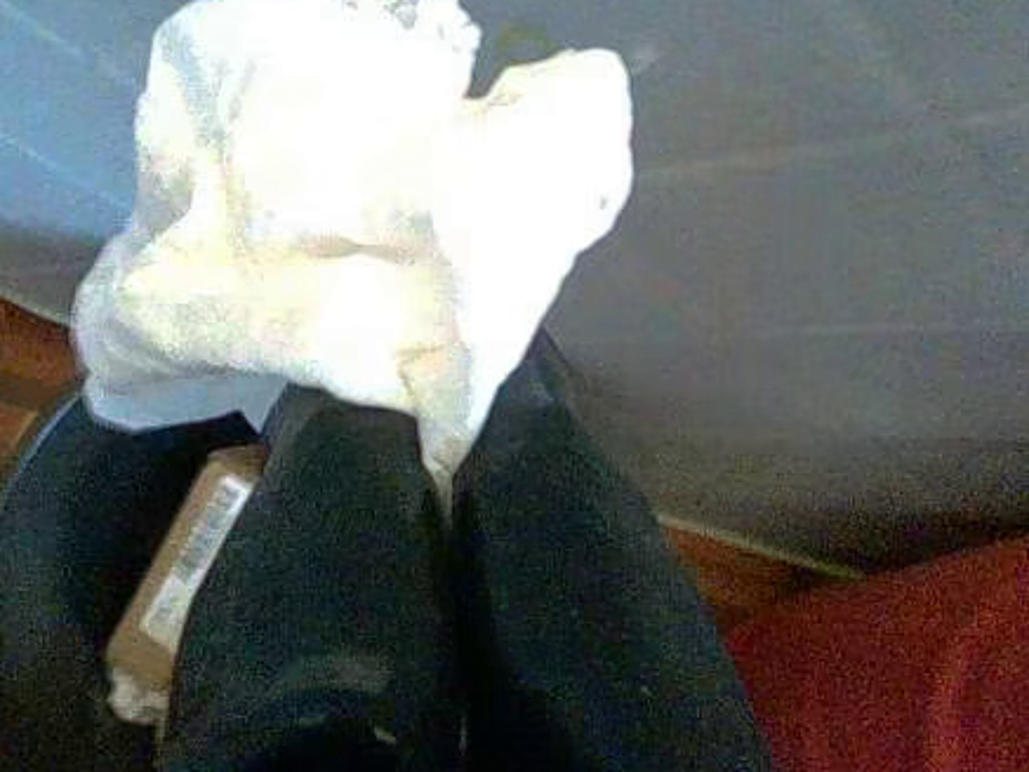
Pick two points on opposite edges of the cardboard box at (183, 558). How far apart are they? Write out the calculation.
Physical span ≈ 14.4 cm
Endpoints: (120, 716), (228, 450)
Span in the image = sqrt((228 - 120)^2 + (716 - 450)^2) = 287 px
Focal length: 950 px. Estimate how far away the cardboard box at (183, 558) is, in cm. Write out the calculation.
Distance from the camera = focal length * physical span / span in the image = 950 * 14.4 / 287 = 47.7 cm
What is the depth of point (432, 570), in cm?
6.3
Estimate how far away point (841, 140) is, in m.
0.239
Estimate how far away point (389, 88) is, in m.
0.093
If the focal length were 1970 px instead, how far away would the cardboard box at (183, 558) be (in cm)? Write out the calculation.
Distance from the camera = focal length * physical span / span in the image = 1970 * 14.4 / 287 = 98.8 cm
